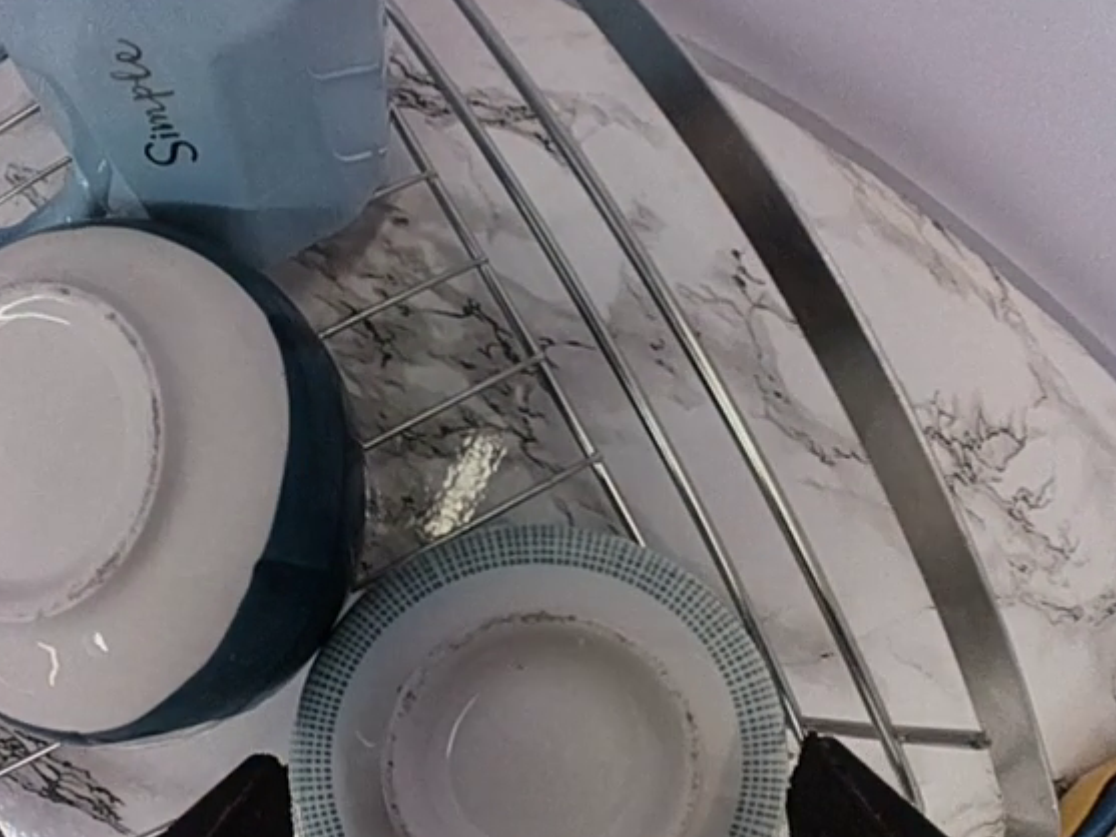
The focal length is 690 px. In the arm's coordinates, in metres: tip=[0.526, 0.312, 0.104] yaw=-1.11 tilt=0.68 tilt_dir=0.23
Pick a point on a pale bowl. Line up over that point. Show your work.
Pale bowl: pixel (543, 731)
Spot straight below the gripper: (535, 794)
Error right in the image: about 0.001 m
Error up in the image: about 0.009 m
Image right, in the arm's axes = (cos(yaw), sin(yaw)) = (cos(-1.11), sin(-1.11)) = (0.445, -0.896)
Image up, in the arm's axes = (-sin(yaw), cos(yaw)) = (0.896, 0.445)
Move = error right * image right + error up * image up = 0.001 * (0.445, -0.896) + 0.009 * (0.896, 0.445) = (0.009, 0.003) m
Goal = tip + move = (0.526, 0.312) + (0.009, 0.003) = (0.535, 0.315) m
Distance to move = sqrt(0.009^2 + 0.003^2) = 0.009 m
Lined up to begin with (within 0.02 m)? 0.009 < 0.02, so yes
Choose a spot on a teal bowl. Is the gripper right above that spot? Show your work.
Teal bowl: pixel (107, 481)
Spot straight below the gripper: (535, 794)
Error right in the image: about -0.065 m
Error up in the image: about 0.045 m
Image right, in the arm's axes = (cos(yaw), sin(yaw)) = (cos(-1.11), sin(-1.11)) = (0.445, -0.896)
Image up, in the arm's axes = (-sin(yaw), cos(yaw)) = (0.896, 0.445)
Move = error right * image right + error up * image up = -0.065 * (0.445, -0.896) + 0.045 * (0.896, 0.445) = (0.011, 0.078) m
Goal = tip + move = (0.526, 0.312) + (0.011, 0.078) = (0.537, 0.390) m
Distance to move = sqrt(0.011^2 + 0.078^2) = 0.079 m
Lined up (within 0.02 m)? 0.079 >= 0.02, so no
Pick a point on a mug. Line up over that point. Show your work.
Mug: pixel (207, 91)
Spot straight below the gripper: (535, 794)
Error right in the image: about -0.056 m
Error up in the image: about 0.110 m
Image right, in the arm's axes = (cos(yaw), sin(yaw)) = (cos(-1.11), sin(-1.11)) = (0.445, -0.896)
Image up, in the arm's axes = (-sin(yaw), cos(yaw)) = (0.896, 0.445)
Move = error right * image right + error up * image up = -0.056 * (0.445, -0.896) + 0.110 * (0.896, 0.445) = (0.074, 0.099) m
Goal = tip + move = (0.526, 0.312) + (0.074, 0.099) = (0.600, 0.411) m
Distance to move = sqrt(0.074^2 + 0.099^2) = 0.124 m
Lined up to begin with (within 0.02 m)? 0.124 >= 0.02, so no
